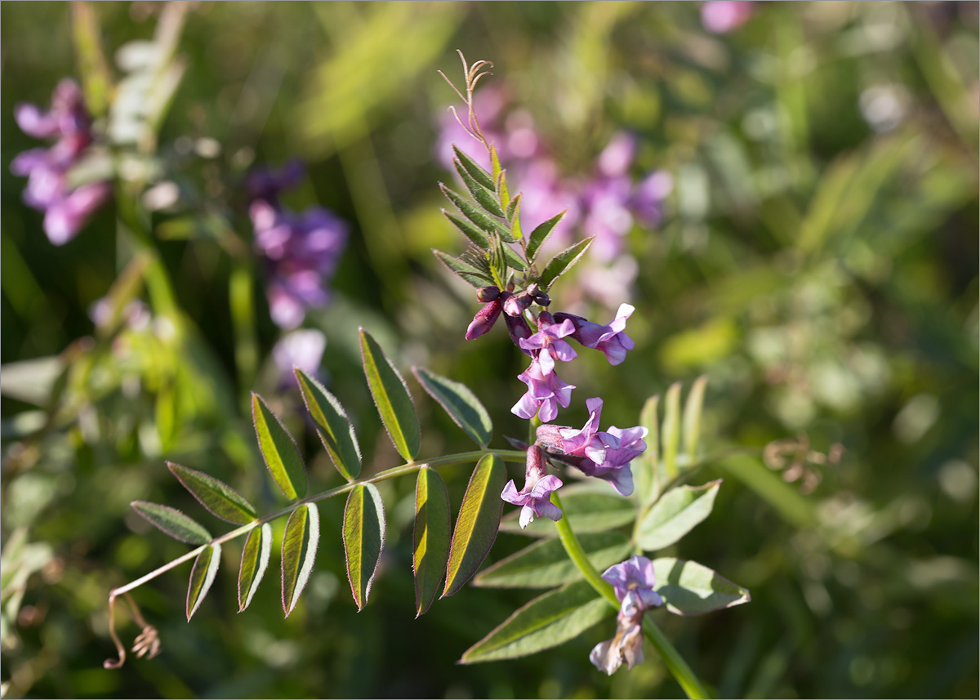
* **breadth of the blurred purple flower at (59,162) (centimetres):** 2
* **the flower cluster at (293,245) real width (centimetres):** 2
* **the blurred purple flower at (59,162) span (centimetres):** 3
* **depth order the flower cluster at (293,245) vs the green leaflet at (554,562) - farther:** flower cluster
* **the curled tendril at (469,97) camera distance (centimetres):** 16
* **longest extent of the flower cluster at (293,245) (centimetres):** 3
